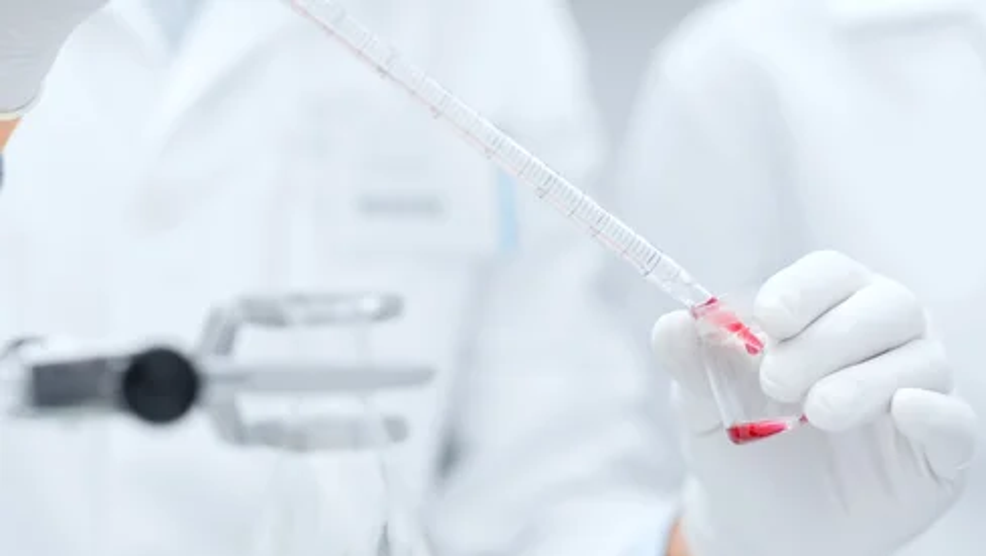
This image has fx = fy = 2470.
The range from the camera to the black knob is 80.1 centimeters.
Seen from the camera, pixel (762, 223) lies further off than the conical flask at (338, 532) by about 30.7 centimeters.
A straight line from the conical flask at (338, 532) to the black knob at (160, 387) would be 10.2 centimeters long.
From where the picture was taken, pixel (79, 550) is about 100.3 centimeters away.
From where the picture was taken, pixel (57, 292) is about 99.6 centimeters away.
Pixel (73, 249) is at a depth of 100.1 centimeters.
